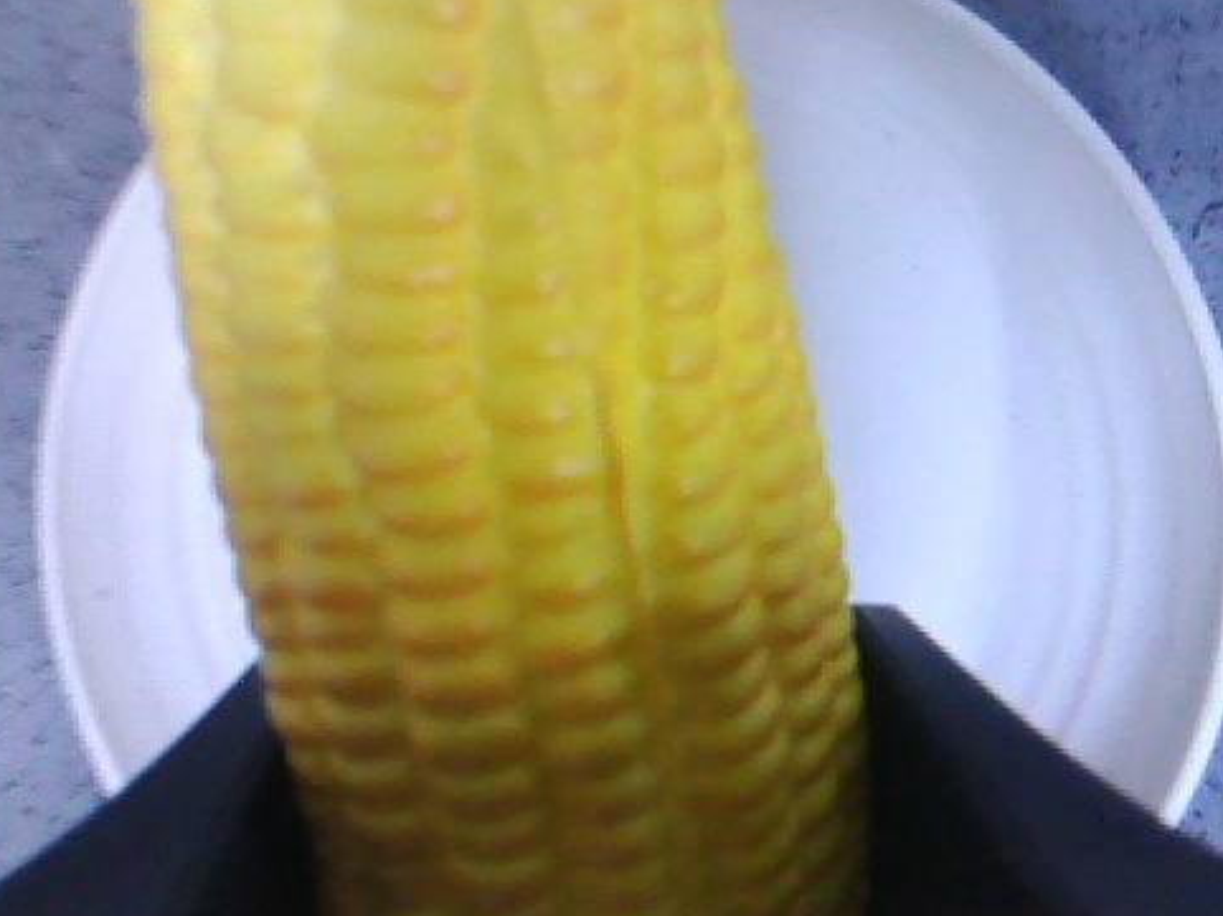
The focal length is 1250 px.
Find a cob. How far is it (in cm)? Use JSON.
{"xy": [511, 435], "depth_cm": 8.4}
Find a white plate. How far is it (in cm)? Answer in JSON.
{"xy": [1031, 409], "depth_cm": 19.7}
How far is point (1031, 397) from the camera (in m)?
0.197
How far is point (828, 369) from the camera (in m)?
0.208
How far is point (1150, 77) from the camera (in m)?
0.200
